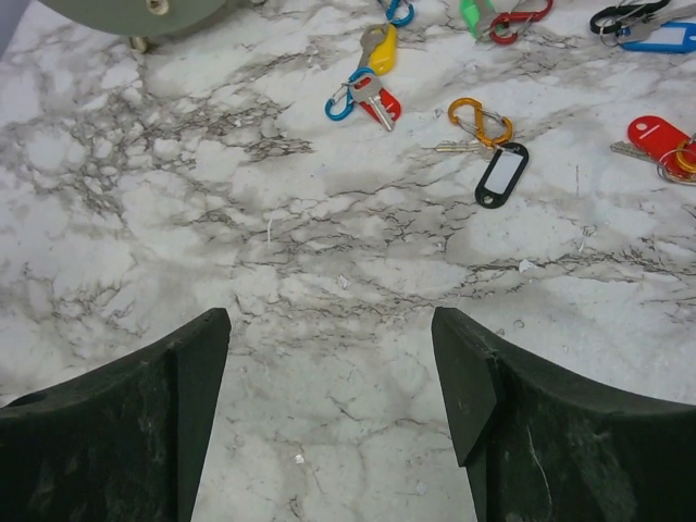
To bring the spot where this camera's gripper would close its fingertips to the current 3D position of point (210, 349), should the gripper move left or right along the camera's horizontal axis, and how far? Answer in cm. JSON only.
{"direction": "left", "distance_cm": 3.5}

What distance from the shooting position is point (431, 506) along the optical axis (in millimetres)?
249

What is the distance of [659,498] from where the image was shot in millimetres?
49

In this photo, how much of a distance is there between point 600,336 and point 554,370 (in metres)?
0.183

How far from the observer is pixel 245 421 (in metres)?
0.307

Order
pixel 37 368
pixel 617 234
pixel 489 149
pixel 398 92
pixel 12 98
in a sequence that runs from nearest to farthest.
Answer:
pixel 617 234 < pixel 489 149 < pixel 398 92 < pixel 37 368 < pixel 12 98

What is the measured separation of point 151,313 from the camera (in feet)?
1.201

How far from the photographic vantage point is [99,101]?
48.4 centimetres

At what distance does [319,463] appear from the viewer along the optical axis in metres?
0.279

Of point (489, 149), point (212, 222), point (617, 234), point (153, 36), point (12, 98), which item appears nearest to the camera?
point (617, 234)

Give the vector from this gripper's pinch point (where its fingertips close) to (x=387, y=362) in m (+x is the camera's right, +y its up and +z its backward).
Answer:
(0.032, -0.047, -0.133)

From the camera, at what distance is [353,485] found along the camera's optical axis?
26.7 centimetres

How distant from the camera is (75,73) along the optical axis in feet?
1.698

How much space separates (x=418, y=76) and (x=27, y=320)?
43.6 centimetres

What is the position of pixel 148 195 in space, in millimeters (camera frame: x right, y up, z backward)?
(-194, 65, -410)

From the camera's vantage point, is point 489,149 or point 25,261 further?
point 25,261

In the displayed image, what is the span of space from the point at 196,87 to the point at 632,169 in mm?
388

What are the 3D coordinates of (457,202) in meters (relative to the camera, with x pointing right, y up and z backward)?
(0.074, 0.042, -0.295)

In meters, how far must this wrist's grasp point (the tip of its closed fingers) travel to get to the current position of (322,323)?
0.160

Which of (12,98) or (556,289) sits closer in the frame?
(556,289)

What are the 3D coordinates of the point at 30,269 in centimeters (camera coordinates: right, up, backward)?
(-33.4, -0.6, -44.3)

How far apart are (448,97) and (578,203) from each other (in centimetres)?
12.4

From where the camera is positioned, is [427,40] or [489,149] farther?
[427,40]

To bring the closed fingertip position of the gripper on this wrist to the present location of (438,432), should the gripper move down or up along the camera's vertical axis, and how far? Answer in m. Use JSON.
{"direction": "down", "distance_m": 0.084}

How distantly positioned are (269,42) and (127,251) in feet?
0.787

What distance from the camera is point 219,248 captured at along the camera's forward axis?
1.180 feet

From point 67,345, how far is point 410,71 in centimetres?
38.9
